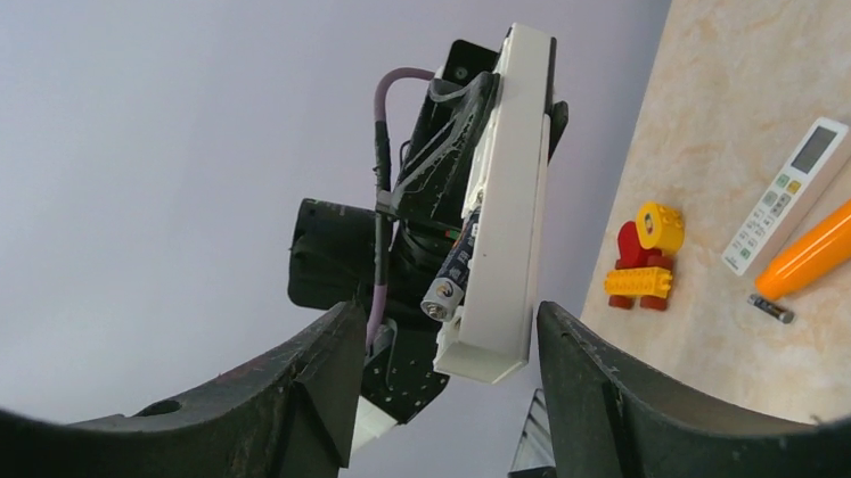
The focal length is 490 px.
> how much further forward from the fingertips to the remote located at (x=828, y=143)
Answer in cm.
23.8 cm
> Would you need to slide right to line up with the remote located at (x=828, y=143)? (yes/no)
yes
